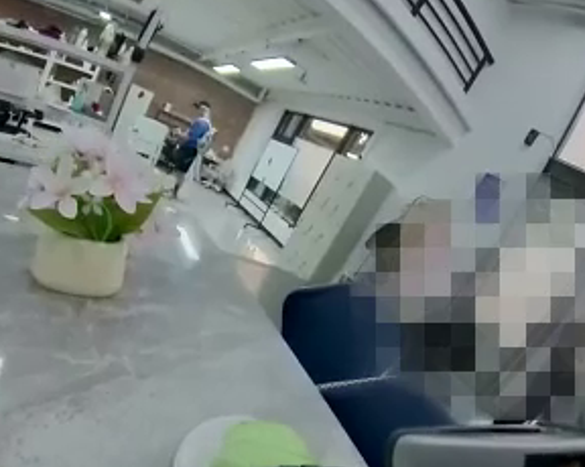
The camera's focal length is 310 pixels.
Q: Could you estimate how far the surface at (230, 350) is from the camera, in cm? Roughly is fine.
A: 41
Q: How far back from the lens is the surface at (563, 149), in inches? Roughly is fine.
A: 113
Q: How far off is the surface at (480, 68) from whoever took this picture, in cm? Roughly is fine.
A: 359
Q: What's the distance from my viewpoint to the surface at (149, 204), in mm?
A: 393
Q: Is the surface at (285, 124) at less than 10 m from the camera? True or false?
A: true
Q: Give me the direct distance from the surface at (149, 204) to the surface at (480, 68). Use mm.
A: 4623
